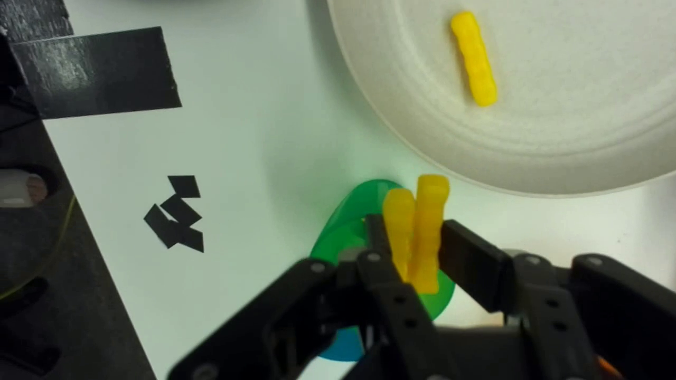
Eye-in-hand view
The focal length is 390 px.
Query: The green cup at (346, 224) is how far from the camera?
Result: Depth: 194 millimeters.
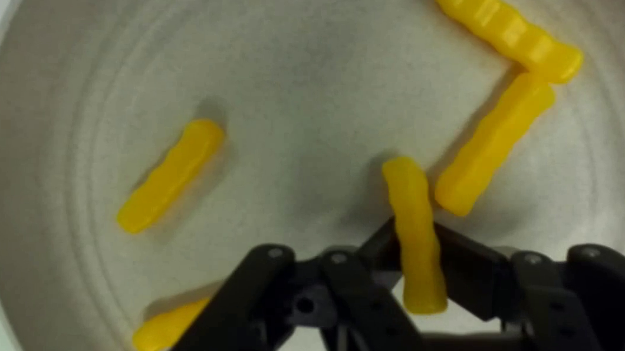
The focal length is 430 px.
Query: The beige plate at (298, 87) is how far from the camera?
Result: Depth: 159 millimeters.
